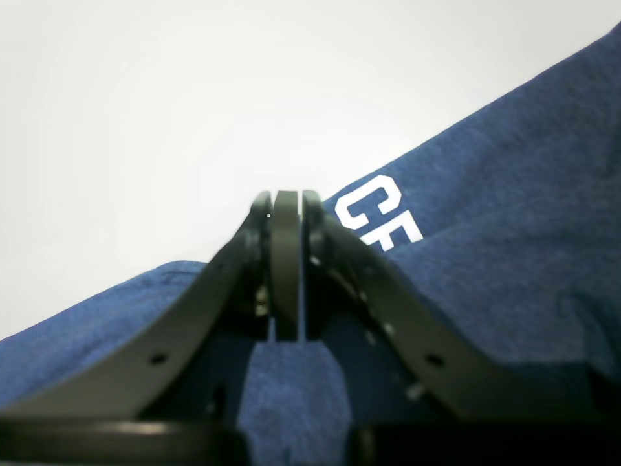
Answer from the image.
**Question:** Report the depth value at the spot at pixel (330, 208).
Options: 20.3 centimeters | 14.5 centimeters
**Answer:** 20.3 centimeters

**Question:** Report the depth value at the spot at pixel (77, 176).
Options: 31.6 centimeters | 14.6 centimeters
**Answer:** 31.6 centimeters

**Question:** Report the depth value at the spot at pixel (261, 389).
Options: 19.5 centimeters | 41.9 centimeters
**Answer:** 19.5 centimeters

